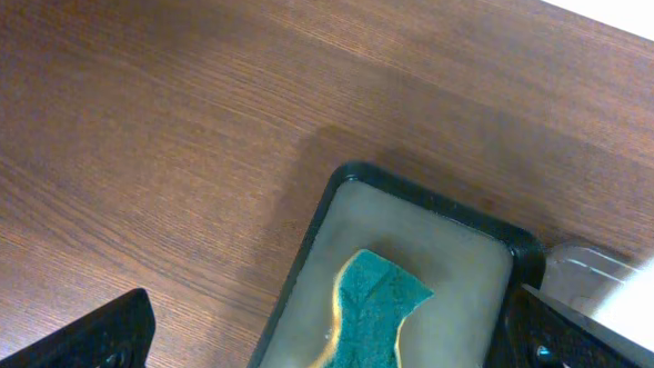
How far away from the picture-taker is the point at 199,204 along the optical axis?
0.328 m

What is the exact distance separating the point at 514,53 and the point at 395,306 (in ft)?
0.975

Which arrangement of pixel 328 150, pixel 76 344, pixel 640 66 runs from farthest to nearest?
pixel 640 66 → pixel 328 150 → pixel 76 344

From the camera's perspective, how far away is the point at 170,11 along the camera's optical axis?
0.377 m

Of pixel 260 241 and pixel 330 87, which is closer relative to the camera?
pixel 260 241

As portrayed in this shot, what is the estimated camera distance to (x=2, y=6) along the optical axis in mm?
369

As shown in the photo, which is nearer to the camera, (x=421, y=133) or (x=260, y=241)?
(x=260, y=241)

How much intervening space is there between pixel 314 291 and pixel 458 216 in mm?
143

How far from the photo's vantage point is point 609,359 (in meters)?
0.062

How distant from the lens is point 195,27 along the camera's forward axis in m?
0.374

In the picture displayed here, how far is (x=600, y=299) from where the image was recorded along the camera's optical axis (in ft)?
1.052

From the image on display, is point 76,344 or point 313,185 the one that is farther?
point 313,185

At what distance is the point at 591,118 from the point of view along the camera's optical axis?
368mm

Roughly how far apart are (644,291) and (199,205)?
41.5 centimetres

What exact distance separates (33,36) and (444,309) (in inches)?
18.74

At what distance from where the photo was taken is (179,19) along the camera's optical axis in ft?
1.231

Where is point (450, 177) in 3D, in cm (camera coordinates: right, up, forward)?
(11.9, 0.6, 34.5)

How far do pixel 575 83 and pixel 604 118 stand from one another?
0.046m

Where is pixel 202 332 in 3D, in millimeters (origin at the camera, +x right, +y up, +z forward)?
(-103, -124, 301)

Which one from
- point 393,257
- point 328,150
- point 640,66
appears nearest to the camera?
point 393,257

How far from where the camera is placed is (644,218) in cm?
34.3

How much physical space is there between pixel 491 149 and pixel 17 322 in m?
0.446

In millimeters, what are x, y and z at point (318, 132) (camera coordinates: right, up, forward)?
(-9, 50, 351)
